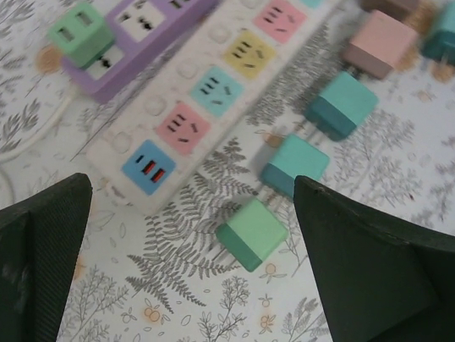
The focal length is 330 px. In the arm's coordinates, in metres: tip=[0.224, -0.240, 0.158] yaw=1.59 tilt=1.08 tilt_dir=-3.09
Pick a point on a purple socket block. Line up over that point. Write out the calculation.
Purple socket block: pixel (161, 7)
Spot straight below the gripper: (203, 195)
Error right in the image ≈ -0.034 m
Error up in the image ≈ 0.164 m
Image right, in the arm's axes = (cos(yaw), sin(yaw)) = (cos(1.59), sin(1.59)) = (-0.019, 1.000)
Image up, in the arm's axes = (-sin(yaw), cos(yaw)) = (-1.000, -0.019)
Move = error right × image right + error up × image up = -0.034 × (-0.019, 1.000) + 0.164 × (-1.000, -0.019) = (-0.163, -0.037) m
Target = tip + move = (0.224, -0.240) + (-0.163, -0.037) = (0.061, -0.277) m
Distance to move = √((-0.163)² + (-0.037)²) = 0.167 m
Already lined up (within 0.02 m)? 0.167 ≥ 0.02, so no
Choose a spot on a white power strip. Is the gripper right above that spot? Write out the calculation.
White power strip: pixel (216, 88)
Spot straight below the gripper: (203, 195)
Error right in the image ≈ 0.013 m
Error up in the image ≈ 0.088 m
Image right, in the arm's axes = (cos(yaw), sin(yaw)) = (cos(1.59), sin(1.59)) = (-0.019, 1.000)
Image up, in the arm's axes = (-sin(yaw), cos(yaw)) = (-1.000, -0.019)
Move = error right × image right + error up × image up = 0.013 × (-0.019, 1.000) + 0.088 × (-1.000, -0.019) = (-0.088, 0.011) m
Target = tip + move = (0.224, -0.240) + (-0.088, 0.011) = (0.136, -0.229) m
Distance to move = √((-0.088)² + 0.011²) = 0.089 m
Lined up (within 0.02 m)? 0.089 ≥ 0.02, so no
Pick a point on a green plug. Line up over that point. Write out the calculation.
Green plug: pixel (81, 35)
Spot straight below the gripper: (203, 195)
Error right in the image ≈ -0.086 m
Error up in the image ≈ 0.114 m
Image right, in the arm's axes = (cos(yaw), sin(yaw)) = (cos(1.59), sin(1.59)) = (-0.019, 1.000)
Image up, in the arm's axes = (-sin(yaw), cos(yaw)) = (-1.000, -0.019)
Move = error right × image right + error up × image up = -0.086 × (-0.019, 1.000) + 0.114 × (-1.000, -0.019) = (-0.112, -0.088) m
Target = tip + move = (0.224, -0.240) + (-0.112, -0.088) = (0.112, -0.328) m
Distance to move = √((-0.112)² + (-0.088)²) = 0.142 m
Already lined up (within 0.02 m)? 0.142 ≥ 0.02, so no
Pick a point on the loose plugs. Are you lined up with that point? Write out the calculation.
Loose plugs: pixel (252, 234)
Spot straight below the gripper: (203, 195)
Error right in the image ≈ 0.039 m
Error up in the image ≈ -0.031 m
Image right, in the arm's axes = (cos(yaw), sin(yaw)) = (cos(1.59), sin(1.59)) = (-0.019, 1.000)
Image up, in the arm's axes = (-sin(yaw), cos(yaw)) = (-1.000, -0.019)
Move = error right × image right + error up × image up = 0.039 × (-0.019, 1.000) + (-0.031) × (-1.000, -0.019) = (0.030, 0.040) m
Target = tip + move = (0.224, -0.240) + (0.030, 0.040) = (0.254, -0.200) m
Distance to move = √(0.030² + 0.040²) = 0.050 m
Lined up (within 0.02 m)? 0.050 ≥ 0.02, so no
